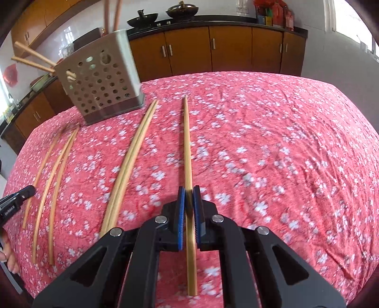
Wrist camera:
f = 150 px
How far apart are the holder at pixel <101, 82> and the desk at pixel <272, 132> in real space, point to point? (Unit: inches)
10.4 inches.
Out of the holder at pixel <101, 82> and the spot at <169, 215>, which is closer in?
The spot at <169, 215>.
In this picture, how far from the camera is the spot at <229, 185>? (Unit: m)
0.132 metres.
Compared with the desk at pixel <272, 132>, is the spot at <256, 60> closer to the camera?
No.
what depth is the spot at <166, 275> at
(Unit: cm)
8.6 centimetres.
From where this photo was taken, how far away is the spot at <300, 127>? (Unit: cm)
16.7 centimetres.
